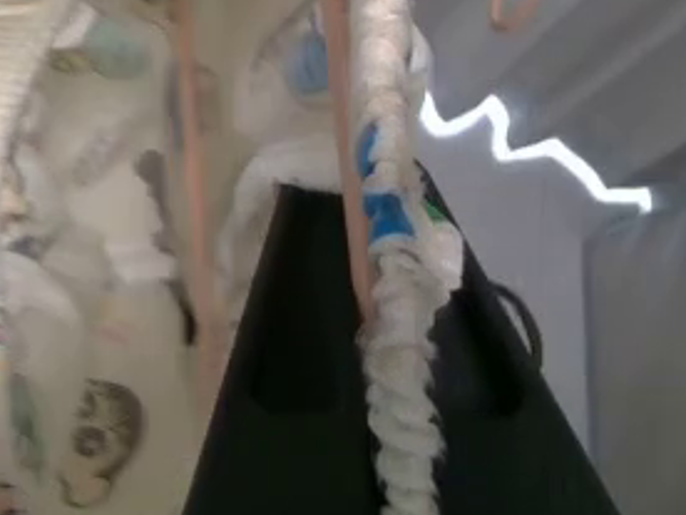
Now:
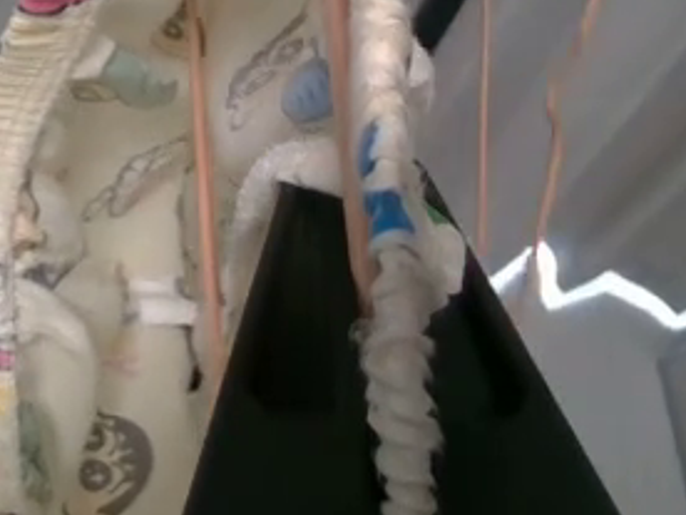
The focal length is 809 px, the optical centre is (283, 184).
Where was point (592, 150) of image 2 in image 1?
[567, 14]
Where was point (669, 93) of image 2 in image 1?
out of view
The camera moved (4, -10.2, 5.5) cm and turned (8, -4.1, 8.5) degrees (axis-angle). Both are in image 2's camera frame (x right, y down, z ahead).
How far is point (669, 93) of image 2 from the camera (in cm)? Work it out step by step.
In image 1: out of view, so can't triangulate
Estimated depth ≈ 100.0 cm
